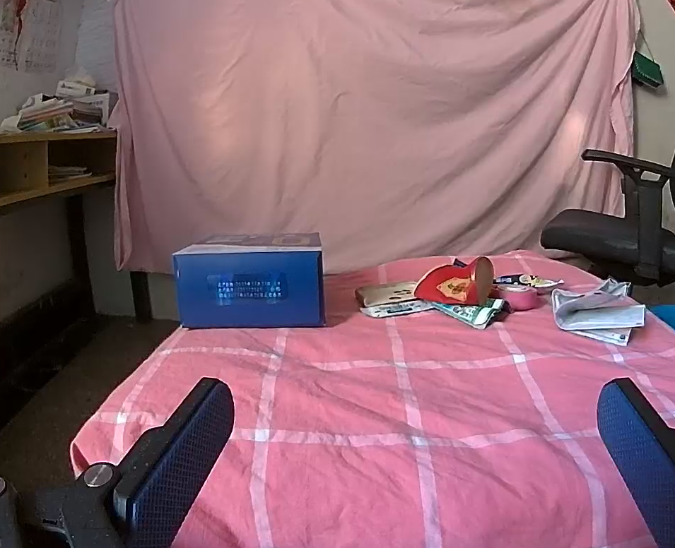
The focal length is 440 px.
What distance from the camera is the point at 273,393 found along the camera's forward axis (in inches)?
11.90

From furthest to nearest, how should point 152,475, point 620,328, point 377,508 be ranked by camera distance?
point 620,328 > point 377,508 > point 152,475

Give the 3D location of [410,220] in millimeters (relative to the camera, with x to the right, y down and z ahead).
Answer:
(240, -177, 1417)

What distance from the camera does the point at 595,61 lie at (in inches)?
47.30

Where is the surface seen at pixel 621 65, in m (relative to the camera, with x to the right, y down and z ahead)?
(0.975, -0.746, 1.156)

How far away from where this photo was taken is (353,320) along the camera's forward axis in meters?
0.435

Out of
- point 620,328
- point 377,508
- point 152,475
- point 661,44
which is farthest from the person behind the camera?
point 661,44

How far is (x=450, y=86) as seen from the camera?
4.230 ft

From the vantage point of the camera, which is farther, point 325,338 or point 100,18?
point 100,18

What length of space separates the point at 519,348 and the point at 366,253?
1.101 m

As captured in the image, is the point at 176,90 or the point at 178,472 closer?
the point at 178,472

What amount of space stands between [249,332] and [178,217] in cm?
111.9

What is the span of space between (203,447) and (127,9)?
162.1cm

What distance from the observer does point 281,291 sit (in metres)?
0.403

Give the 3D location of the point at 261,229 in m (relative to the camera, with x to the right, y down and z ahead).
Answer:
(-0.256, -0.147, 1.429)

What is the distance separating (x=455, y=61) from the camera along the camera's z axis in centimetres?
126.0

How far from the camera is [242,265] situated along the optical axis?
0.397 meters

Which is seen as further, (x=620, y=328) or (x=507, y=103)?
(x=507, y=103)

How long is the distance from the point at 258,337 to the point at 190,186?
114.1 cm

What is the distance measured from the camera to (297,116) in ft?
4.385

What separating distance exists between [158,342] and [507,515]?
1.451 m

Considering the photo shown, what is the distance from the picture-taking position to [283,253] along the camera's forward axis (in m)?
0.398

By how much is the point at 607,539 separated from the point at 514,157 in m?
1.333
